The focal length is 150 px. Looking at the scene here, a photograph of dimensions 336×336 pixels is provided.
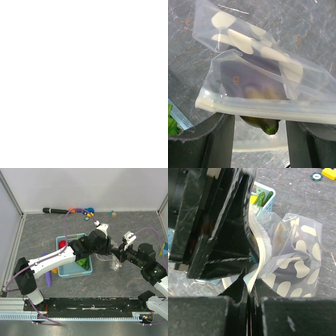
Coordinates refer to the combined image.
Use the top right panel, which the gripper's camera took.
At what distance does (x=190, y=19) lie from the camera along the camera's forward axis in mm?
323

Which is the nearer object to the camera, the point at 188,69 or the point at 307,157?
the point at 307,157

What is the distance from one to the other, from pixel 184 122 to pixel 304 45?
1.076 feet

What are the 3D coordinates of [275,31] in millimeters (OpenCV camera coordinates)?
(60, -130, 370)

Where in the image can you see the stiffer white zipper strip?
(287,112)

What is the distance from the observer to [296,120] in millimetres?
93

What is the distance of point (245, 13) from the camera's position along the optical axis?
35.3 centimetres

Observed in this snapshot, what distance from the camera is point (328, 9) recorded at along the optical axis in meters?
0.414

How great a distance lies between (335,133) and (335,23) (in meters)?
0.451

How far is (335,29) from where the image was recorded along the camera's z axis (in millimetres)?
418

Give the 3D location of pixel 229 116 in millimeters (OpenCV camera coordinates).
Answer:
(-16, 23, 108)

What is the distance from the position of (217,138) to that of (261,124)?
4.7 cm

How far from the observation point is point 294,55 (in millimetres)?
370

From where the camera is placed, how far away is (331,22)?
0.416m

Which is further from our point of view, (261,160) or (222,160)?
(261,160)

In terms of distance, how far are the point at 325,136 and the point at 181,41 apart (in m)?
0.328

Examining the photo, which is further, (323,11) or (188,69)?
(323,11)

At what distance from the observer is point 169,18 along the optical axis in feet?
1.029
